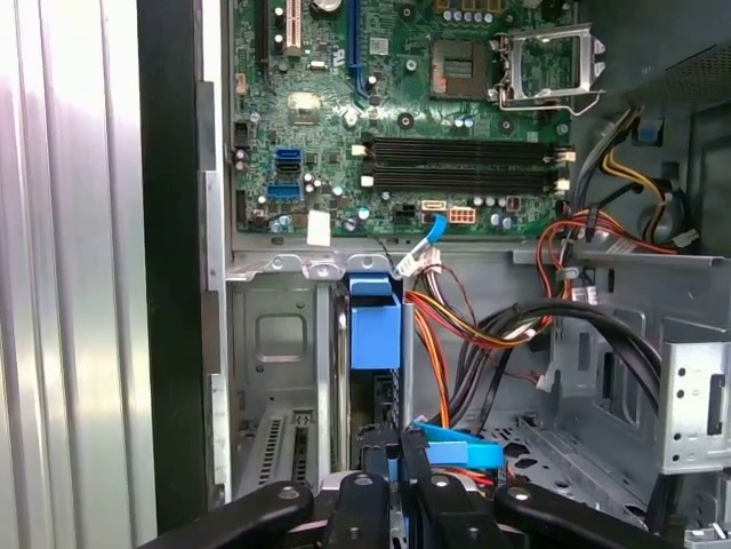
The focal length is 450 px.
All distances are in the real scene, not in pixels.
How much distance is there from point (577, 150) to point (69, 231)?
0.389 meters

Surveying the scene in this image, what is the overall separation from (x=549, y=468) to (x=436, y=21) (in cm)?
32.2

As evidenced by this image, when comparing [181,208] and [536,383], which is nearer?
[181,208]

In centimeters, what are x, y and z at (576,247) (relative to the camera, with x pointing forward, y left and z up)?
(33.4, -15.7, 2.4)

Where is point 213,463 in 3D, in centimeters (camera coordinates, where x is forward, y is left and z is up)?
(17.6, 6.0, -7.2)

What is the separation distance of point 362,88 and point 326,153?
54 mm

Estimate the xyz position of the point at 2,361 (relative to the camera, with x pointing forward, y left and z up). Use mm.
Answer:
(325, 264, -60)

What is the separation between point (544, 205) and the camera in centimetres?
34.6

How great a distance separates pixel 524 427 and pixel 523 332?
0.301 ft

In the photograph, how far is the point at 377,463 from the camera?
0.458 feet

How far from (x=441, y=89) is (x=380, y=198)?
0.299ft

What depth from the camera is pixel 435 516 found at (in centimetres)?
9.6

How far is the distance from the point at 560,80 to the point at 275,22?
21.1 cm

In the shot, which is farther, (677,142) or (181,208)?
(677,142)

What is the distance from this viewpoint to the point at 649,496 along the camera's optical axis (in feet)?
0.848

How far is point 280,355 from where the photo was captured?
0.347 m

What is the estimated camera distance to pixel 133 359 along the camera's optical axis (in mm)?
336

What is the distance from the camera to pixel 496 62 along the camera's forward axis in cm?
33.2

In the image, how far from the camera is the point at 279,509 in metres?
0.098

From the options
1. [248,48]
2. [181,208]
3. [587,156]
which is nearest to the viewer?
[181,208]

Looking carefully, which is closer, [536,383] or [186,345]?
[186,345]

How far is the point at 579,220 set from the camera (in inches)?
12.48

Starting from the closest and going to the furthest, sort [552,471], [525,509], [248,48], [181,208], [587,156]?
[525,509] → [181,208] → [552,471] → [248,48] → [587,156]
